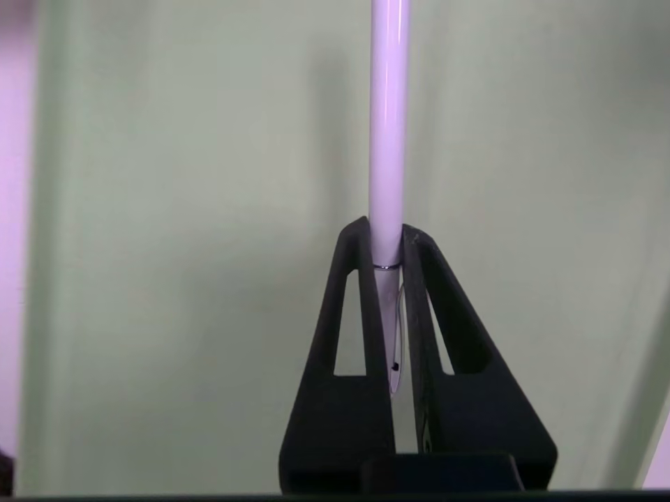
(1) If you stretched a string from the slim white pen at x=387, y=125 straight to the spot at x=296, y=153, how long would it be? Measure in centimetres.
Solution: 7.3 cm
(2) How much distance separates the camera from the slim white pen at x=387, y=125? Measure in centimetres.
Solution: 11.1 cm
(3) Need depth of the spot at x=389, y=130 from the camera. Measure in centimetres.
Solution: 11.1 cm
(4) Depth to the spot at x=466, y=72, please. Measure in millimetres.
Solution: 159 mm
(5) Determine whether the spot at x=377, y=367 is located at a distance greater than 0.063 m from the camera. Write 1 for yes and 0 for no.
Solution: 1
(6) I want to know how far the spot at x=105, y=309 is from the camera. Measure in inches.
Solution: 8.2 in
